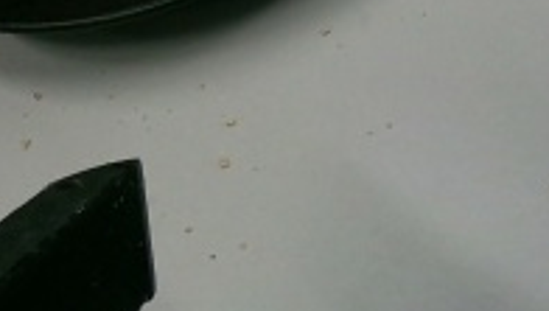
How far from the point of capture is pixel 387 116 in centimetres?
15.6

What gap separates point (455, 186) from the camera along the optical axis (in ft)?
0.455

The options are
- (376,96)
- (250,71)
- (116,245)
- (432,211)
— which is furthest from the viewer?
(250,71)

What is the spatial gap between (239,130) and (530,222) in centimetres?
8.1

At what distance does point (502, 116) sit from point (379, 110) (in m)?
0.032

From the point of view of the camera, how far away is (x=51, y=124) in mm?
196

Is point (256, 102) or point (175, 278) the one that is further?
point (256, 102)

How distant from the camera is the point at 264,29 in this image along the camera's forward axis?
0.623 ft

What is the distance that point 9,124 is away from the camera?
7.96 inches

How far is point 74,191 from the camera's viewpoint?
3.30 inches

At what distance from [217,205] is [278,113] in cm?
3.0

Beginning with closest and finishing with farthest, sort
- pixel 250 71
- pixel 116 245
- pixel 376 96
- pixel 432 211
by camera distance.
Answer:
1. pixel 116 245
2. pixel 432 211
3. pixel 376 96
4. pixel 250 71

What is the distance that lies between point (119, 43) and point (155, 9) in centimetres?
3.7

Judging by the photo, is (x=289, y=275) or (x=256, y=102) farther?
(x=256, y=102)

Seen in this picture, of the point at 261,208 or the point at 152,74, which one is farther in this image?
the point at 152,74

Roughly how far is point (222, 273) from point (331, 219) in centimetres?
2.8

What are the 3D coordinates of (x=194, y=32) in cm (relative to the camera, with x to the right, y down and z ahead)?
(-2.4, -3.9, 19.9)

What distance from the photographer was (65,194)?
0.083 metres

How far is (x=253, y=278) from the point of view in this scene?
5.68 inches

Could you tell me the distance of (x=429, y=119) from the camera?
0.151 metres

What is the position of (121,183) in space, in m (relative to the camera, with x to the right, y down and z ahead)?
(-0.020, 0.004, 0.088)

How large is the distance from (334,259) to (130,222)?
6.2 centimetres

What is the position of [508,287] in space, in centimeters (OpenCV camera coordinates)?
(4.9, 2.8, 12.2)
